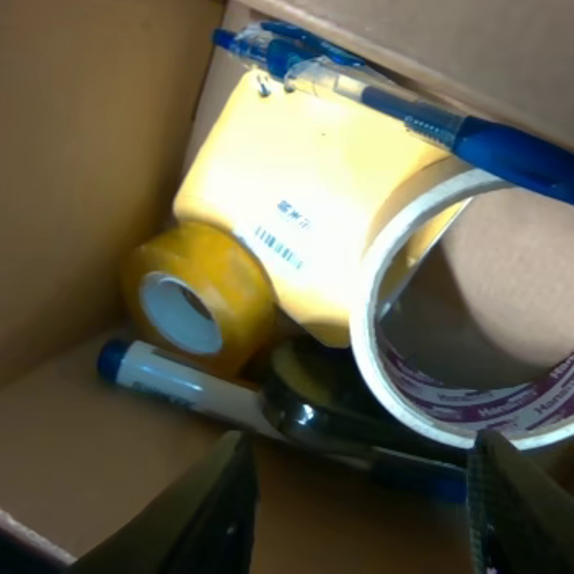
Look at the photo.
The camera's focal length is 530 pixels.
From the camera's point of view, which way should the gripper move to get away from the yellow tape roll @ (196, 287), left or right? Answer: Right.
If this photo were turned upside down, would the white tape roll @ (540, 411) show up to the left or right of the yellow tape roll @ (196, 287)? Answer: Left.
Suppose the gripper grabbed at its current spot and missed the white tape roll @ (540, 411); from the camera's view, was the white tape roll @ (540, 411) to the left or right of the miss? Answer: Right.
